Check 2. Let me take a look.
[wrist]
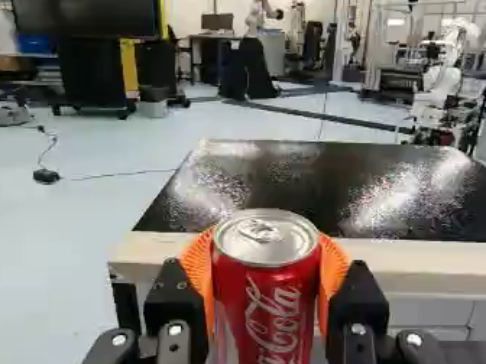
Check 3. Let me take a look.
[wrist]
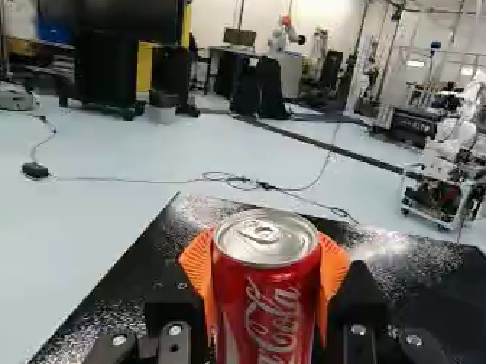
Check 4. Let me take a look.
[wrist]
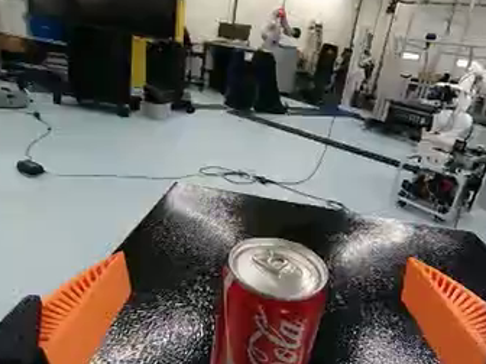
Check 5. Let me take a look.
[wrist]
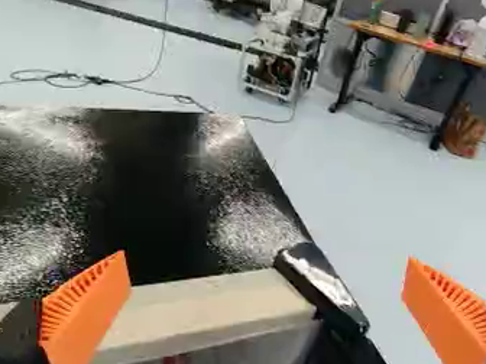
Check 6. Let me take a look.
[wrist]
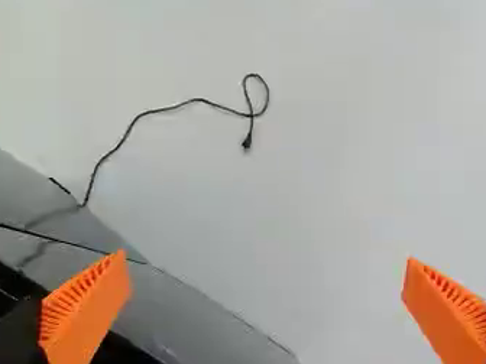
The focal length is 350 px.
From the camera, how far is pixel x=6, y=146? 112.2 cm
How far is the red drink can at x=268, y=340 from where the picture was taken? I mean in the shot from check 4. 17.8 cm
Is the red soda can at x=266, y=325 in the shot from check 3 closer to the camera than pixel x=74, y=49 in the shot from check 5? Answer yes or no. Yes
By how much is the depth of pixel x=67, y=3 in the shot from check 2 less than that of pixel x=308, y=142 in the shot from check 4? 70.4 cm
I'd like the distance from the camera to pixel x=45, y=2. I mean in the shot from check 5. 439.4 cm
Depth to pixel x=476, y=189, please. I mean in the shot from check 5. 226.3 cm
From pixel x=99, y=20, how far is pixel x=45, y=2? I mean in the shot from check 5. 89.4 cm
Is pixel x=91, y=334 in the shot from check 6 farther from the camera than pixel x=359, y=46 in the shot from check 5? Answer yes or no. No
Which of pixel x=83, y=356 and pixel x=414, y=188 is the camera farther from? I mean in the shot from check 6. Pixel x=414, y=188
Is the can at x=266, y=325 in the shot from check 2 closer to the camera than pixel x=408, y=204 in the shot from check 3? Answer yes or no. Yes
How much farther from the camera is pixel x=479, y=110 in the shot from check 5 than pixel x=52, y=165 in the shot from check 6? 178.7 cm
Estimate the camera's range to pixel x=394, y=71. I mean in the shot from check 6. 123.2 cm
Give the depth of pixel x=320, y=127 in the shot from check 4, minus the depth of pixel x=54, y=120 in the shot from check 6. 436.5 cm
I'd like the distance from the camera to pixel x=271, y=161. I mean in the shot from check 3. 367.8 cm
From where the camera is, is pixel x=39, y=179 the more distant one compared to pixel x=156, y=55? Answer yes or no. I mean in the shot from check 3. No
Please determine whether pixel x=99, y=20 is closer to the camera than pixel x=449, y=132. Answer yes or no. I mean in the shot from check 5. No
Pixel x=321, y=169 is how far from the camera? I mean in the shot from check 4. 347.3 cm
